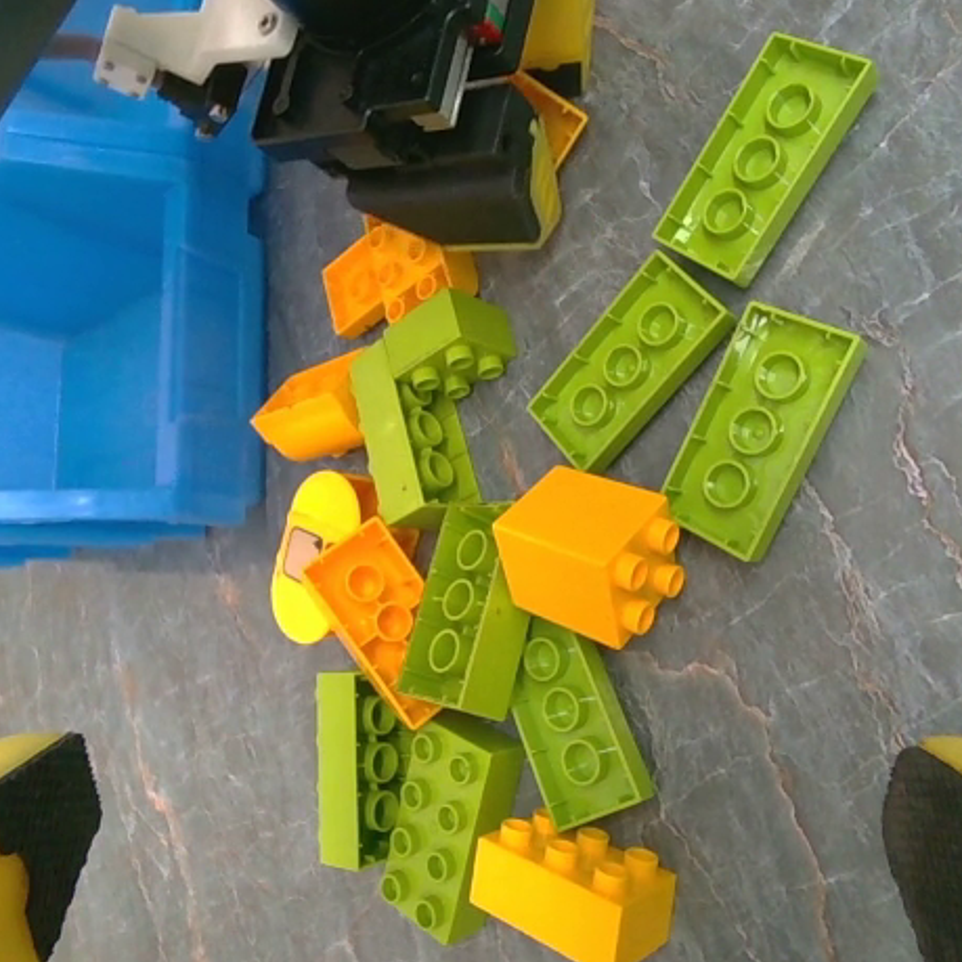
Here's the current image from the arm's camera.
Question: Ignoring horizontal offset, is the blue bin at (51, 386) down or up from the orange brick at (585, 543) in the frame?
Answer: Up.

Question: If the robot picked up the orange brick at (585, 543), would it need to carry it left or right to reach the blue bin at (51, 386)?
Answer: Left.

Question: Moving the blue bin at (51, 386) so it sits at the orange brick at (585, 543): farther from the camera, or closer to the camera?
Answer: Closer.

